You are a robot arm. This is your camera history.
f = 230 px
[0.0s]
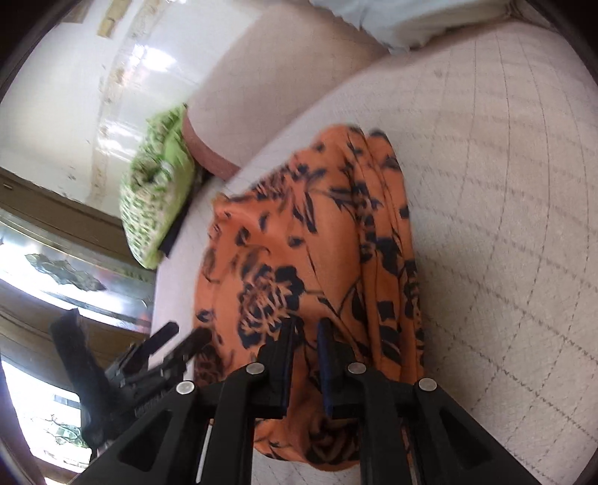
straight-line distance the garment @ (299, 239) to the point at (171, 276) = 0.611 m
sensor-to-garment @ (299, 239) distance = 0.136 m
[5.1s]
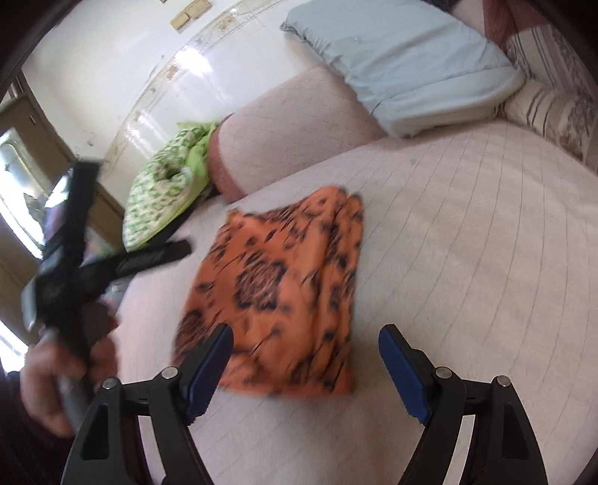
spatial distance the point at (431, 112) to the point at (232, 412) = 0.491 m
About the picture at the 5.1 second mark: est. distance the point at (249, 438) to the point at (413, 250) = 0.259 m
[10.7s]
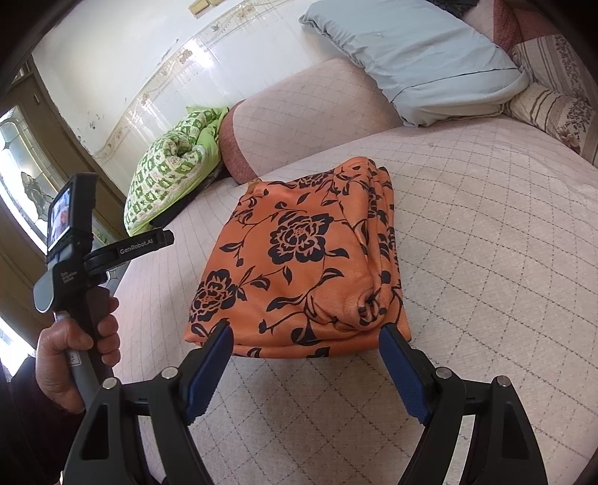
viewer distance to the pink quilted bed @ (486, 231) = 0.182 m
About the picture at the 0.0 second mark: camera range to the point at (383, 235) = 0.121 m
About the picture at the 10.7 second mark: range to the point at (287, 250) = 0.235 m
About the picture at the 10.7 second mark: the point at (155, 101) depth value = 0.681 m
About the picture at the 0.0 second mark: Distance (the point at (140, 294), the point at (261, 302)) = 1.220 m
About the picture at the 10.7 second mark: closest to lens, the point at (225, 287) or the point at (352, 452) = the point at (352, 452)
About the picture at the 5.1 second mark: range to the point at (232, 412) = 0.206 m
